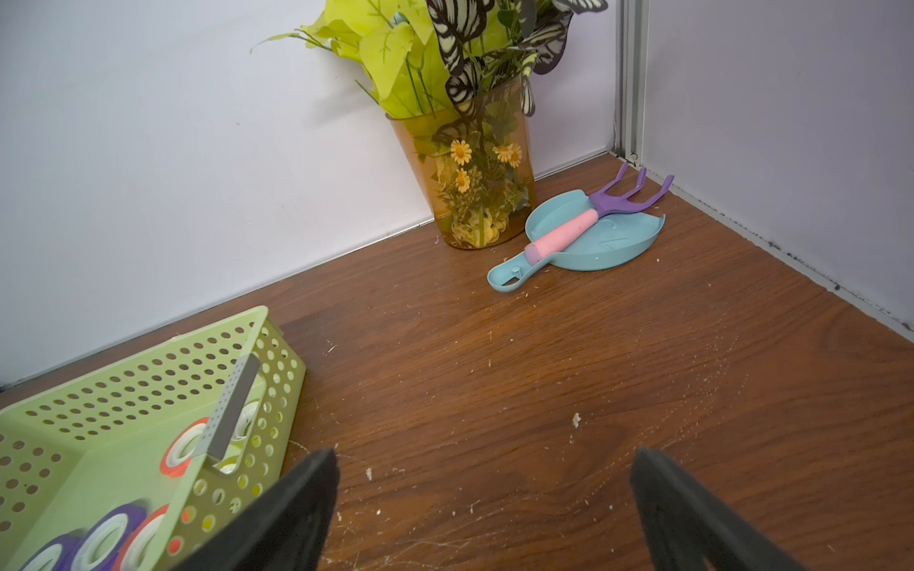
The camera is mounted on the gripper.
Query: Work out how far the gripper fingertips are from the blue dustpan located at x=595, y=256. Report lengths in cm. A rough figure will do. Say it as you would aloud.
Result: Twenty-eight centimetres
